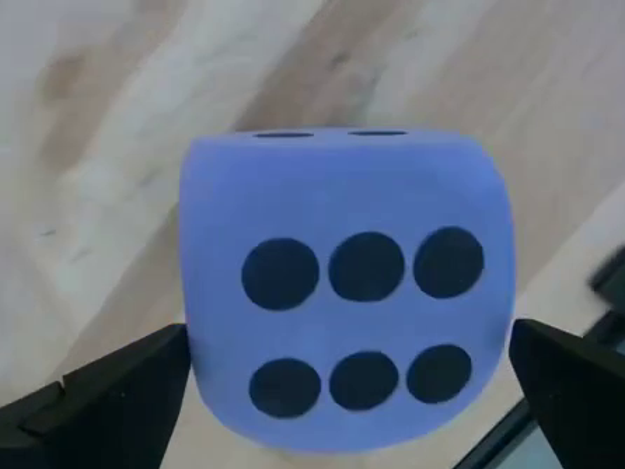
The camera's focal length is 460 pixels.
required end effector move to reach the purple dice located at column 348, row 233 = 0.2 centimeters left / 2.9 centimeters up / 0.9 centimeters back
